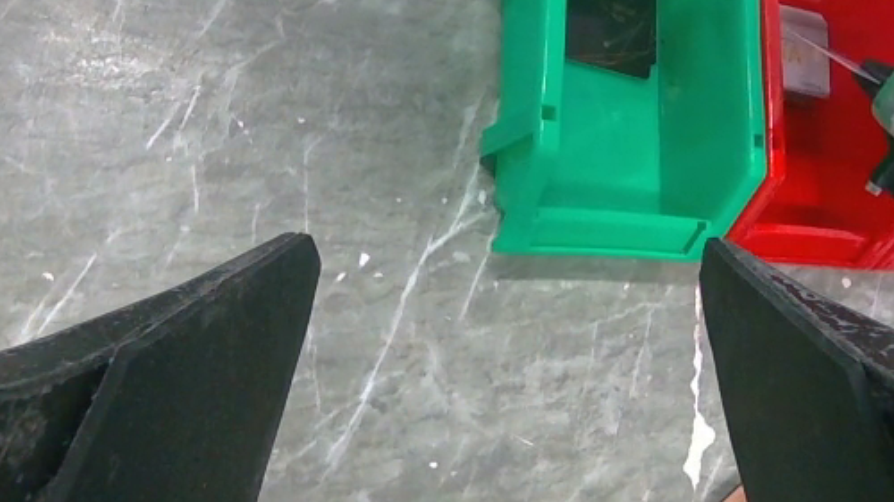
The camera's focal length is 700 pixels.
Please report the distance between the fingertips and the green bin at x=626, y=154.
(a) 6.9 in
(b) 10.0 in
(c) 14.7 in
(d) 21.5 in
(b)
